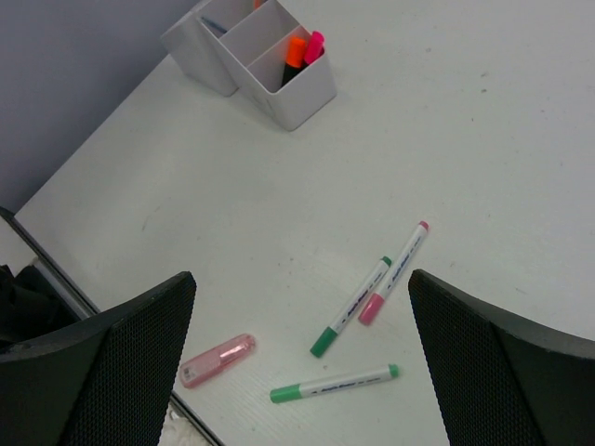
I'm curious how wide the pink highlighter at pixel (221, 357) is. Tell me briefly.
Answer: About 0.9 in across.
How long is the pink highlighter at pixel (221, 357)? Tell me briefly.
Answer: Roughly 3.4 in at its longest.
What's the distance to the pink highlighter at pixel (221, 357) from the camera position? Tell me briefly.
Answer: 14.7 in from the camera.
How far away does the orange highlighter at pixel (296, 51) sit from the point where this was shot? Answer in a sentence.
Answer: I'd say 18.0 in.
